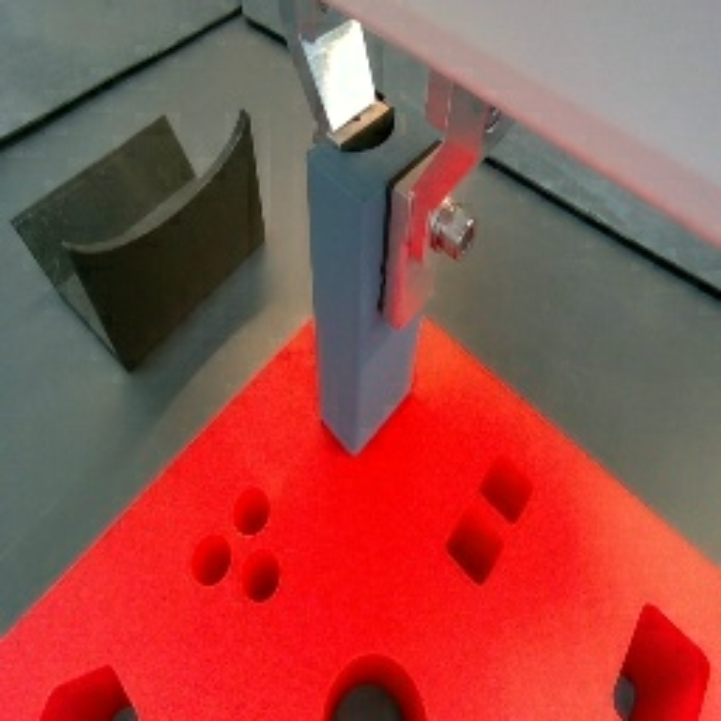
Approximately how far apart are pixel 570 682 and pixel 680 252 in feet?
0.872

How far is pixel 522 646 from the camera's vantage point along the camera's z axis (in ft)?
0.512

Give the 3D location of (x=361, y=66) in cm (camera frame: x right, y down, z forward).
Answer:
(0.3, -6.2, 12.1)

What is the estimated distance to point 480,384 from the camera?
8.20 inches

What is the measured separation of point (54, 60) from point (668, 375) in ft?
1.691

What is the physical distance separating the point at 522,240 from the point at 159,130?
27.7 cm

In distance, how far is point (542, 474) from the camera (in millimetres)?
187

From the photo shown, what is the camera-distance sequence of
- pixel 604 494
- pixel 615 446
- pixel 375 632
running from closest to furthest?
pixel 375 632 < pixel 604 494 < pixel 615 446

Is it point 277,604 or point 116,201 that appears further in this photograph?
point 116,201

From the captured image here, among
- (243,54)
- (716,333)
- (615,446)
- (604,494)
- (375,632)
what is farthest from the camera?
(243,54)

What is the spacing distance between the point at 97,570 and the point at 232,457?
5.8cm

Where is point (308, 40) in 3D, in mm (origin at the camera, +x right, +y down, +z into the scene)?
(-11, -61, 111)

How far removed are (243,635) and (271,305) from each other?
173 millimetres

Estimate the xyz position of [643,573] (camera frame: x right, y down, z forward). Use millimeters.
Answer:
(113, 61, 169)

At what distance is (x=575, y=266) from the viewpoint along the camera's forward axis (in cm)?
31.7

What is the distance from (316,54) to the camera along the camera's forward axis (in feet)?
0.372

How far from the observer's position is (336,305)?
14.6 cm

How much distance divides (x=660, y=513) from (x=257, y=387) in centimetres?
21.6

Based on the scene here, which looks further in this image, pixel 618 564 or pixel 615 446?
pixel 615 446

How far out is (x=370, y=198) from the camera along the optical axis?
11.4 cm

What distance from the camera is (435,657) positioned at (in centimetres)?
15.4

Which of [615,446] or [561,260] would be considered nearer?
[615,446]

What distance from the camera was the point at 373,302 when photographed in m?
0.141
